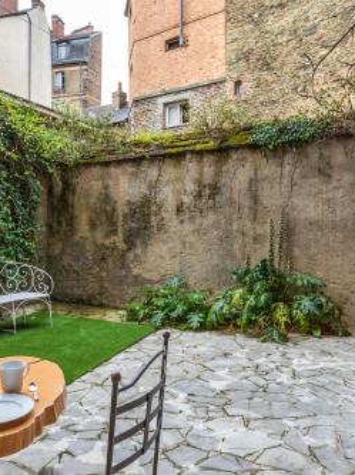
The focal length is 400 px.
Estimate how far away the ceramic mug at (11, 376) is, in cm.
186.4
